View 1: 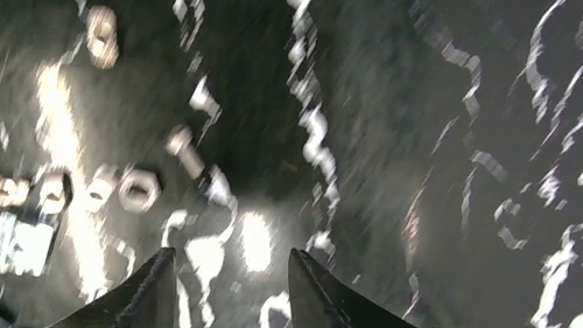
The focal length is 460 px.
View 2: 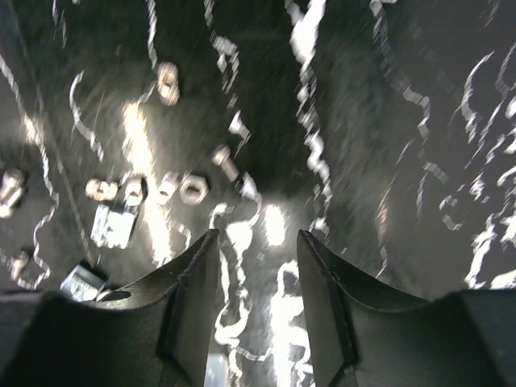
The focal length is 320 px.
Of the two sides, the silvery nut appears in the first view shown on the left.
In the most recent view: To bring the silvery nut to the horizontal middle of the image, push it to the right.
